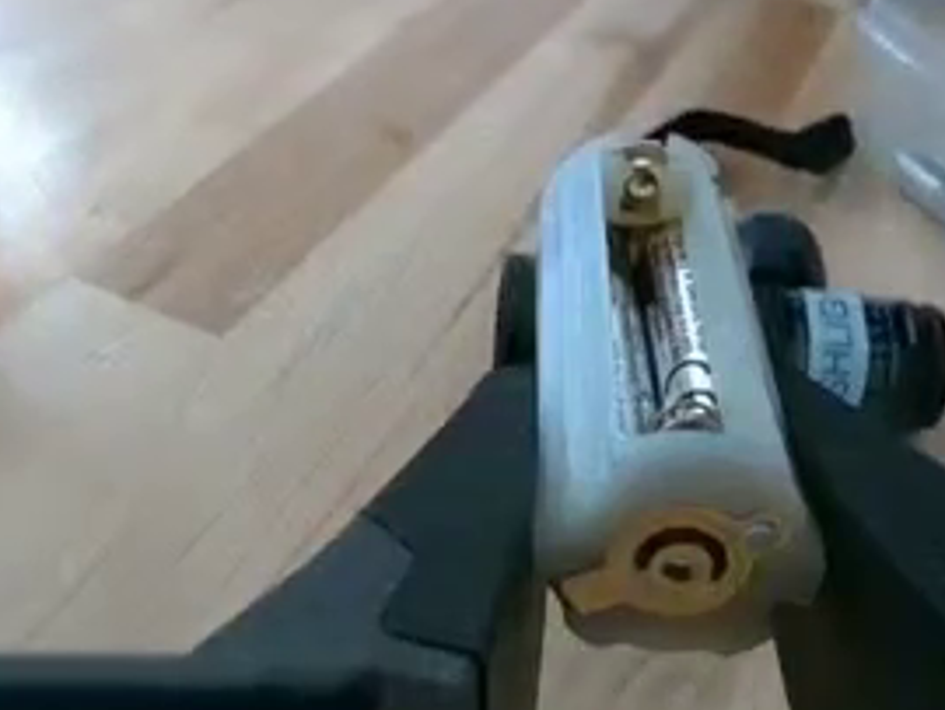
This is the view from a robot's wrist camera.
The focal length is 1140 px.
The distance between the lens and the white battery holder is 95mm.
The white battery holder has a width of 20mm.
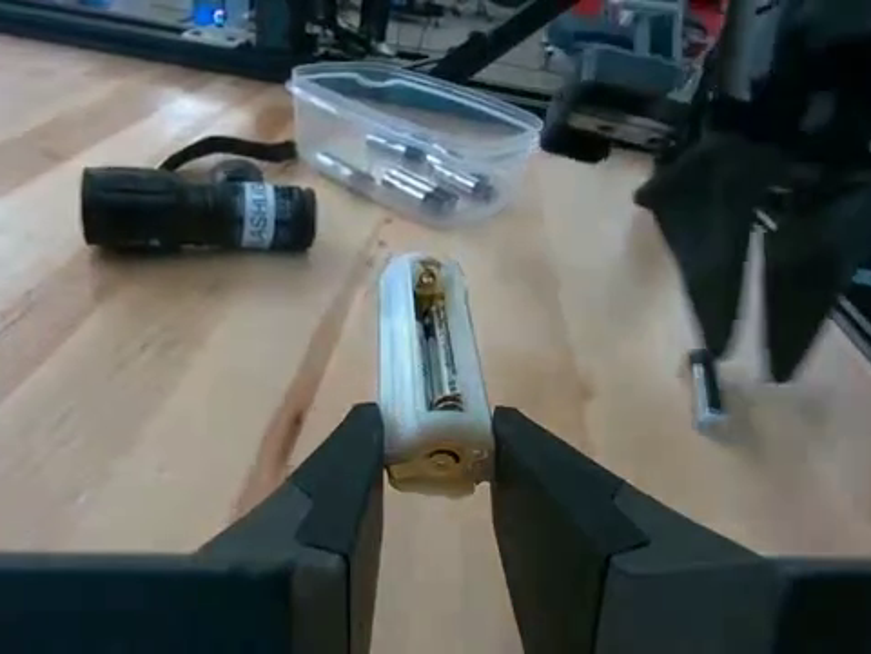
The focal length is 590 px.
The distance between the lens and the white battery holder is 105mm.
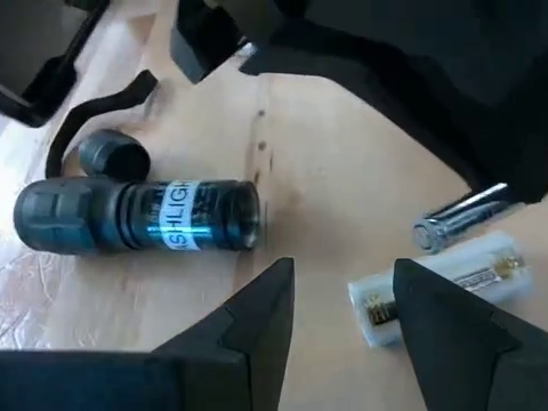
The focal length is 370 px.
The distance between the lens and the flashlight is 141mm.
